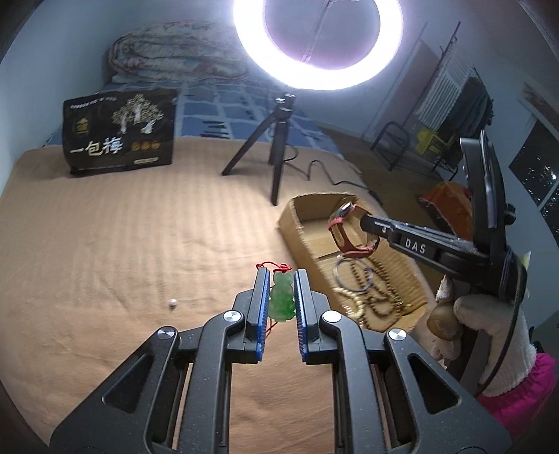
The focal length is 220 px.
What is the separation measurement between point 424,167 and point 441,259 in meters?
3.019

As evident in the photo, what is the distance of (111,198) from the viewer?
0.917 ft

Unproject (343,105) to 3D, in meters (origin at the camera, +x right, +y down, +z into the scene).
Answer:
(0.573, -1.036, 1.681)

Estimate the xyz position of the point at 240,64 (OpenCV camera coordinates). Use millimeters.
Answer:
(-189, -740, 816)

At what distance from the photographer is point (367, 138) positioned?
2019 millimetres

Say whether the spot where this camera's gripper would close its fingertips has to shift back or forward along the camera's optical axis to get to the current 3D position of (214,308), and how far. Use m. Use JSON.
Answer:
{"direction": "forward", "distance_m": 0.109}

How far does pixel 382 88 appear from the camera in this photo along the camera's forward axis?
1.571m

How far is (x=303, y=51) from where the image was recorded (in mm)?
249

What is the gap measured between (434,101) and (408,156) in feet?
2.965

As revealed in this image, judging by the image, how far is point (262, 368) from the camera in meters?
0.208

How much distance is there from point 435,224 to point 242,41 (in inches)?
67.88

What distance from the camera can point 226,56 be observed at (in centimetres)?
76.0

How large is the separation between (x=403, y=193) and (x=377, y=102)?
3.114 feet

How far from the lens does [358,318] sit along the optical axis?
0.279 metres

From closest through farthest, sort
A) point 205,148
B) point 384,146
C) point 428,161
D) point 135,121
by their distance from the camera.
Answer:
point 135,121 < point 205,148 < point 384,146 < point 428,161

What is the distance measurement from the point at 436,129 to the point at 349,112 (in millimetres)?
921

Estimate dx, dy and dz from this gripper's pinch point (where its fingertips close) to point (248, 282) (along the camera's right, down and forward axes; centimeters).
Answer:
(-4.3, 5.0, 15.0)

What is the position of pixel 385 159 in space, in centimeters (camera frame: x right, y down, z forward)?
(99.9, -57.7, 180.8)

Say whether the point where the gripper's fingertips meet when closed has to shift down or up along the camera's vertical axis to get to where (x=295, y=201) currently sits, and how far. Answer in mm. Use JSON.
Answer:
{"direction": "up", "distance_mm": 65}

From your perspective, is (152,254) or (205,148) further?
(205,148)

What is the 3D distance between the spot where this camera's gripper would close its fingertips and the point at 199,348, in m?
0.077

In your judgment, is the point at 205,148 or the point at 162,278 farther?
the point at 205,148

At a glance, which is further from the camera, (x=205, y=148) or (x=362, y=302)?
(x=205, y=148)

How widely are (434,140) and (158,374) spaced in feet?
7.806

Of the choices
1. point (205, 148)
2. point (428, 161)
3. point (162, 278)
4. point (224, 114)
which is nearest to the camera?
point (162, 278)

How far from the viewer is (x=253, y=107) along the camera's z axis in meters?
0.761

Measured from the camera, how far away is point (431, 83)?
118.9 cm
